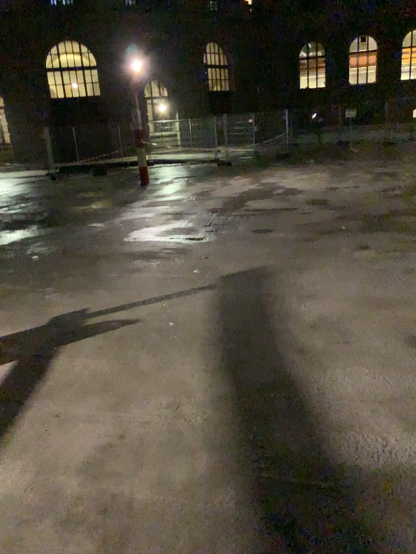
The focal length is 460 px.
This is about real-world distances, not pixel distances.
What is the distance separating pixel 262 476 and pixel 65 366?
1392mm

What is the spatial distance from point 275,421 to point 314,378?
39 centimetres

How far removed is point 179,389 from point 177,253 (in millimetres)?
2701

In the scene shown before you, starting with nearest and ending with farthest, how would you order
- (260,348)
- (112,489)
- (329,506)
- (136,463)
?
1. (329,506)
2. (112,489)
3. (136,463)
4. (260,348)

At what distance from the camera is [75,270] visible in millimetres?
4488

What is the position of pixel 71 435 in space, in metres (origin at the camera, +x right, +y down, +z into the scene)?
(-0.60, 0.73, 2.04)

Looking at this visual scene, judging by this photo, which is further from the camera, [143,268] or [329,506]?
[143,268]

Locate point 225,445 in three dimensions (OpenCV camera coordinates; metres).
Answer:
(0.07, 0.72, 1.88)

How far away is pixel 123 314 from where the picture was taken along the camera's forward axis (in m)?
3.29

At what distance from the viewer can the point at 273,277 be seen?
150 inches

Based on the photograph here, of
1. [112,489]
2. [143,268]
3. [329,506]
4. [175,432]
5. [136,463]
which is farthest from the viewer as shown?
[143,268]

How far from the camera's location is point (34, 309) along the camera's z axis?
352cm

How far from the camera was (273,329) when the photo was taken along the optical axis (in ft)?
9.34

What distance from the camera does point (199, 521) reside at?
1.55m

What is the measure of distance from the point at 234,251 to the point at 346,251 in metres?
1.12

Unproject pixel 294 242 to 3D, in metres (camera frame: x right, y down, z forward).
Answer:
(0.95, -0.31, 4.96)

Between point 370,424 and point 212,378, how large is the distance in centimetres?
80

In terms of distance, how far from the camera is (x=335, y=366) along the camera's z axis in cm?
237

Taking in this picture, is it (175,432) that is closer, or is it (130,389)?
(175,432)

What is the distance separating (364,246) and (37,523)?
3835 millimetres

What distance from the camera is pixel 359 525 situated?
148cm

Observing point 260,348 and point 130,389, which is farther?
point 260,348

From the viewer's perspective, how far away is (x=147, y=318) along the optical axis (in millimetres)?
3180
